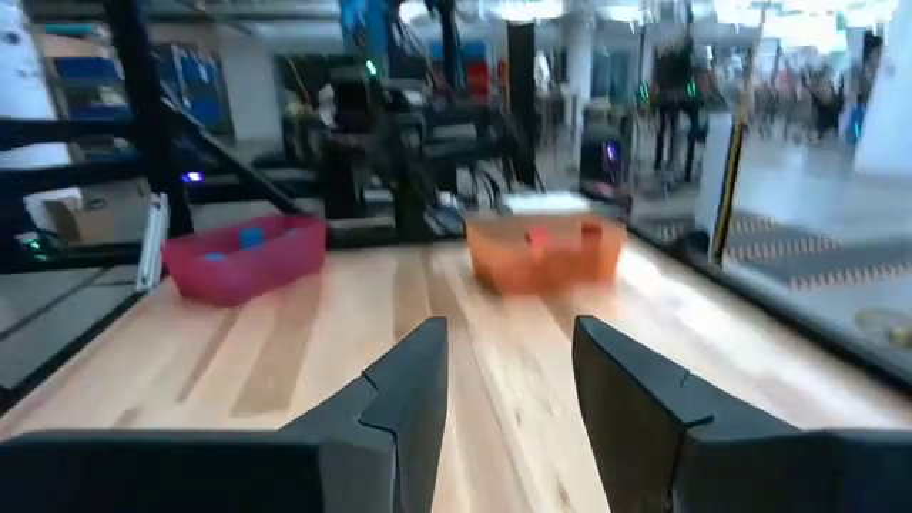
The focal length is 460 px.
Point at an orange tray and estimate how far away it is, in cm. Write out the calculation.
Pixel: (539, 254)
Edges: (471, 256), (619, 250)
Span in pixels = sqrt((619 - 471)^2 + (256 - 250)^2) = 148 px
Real span: about 19.4 cm
Depth = focal length * real span / span in pixels = 460 * 19.4 / 148 = 60.3 cm
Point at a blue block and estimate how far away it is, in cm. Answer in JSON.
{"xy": [248, 232], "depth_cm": 68.8}
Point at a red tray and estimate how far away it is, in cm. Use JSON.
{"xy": [225, 280], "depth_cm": 53.3}
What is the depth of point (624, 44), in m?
3.836
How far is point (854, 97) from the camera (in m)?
3.714
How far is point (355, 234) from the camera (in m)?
0.746
